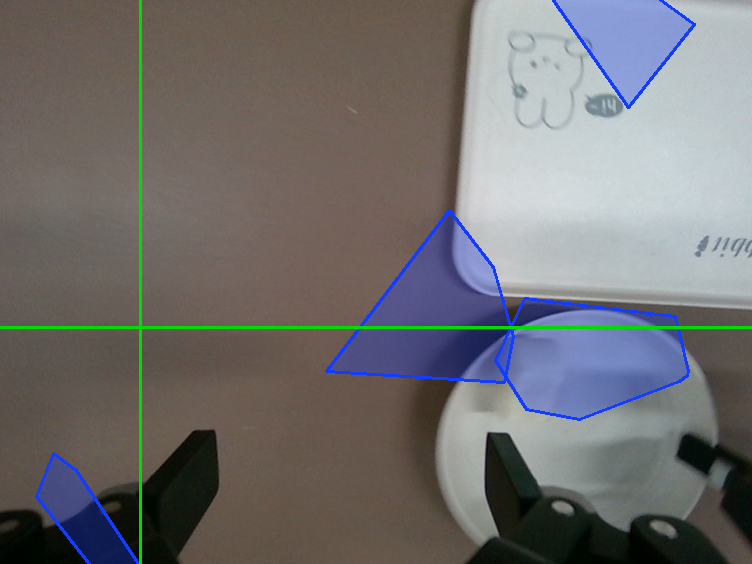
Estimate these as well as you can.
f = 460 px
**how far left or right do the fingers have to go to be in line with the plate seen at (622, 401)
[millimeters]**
Roughly 202 mm right.

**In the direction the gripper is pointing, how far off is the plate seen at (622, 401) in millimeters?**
191 mm along the approach axis.

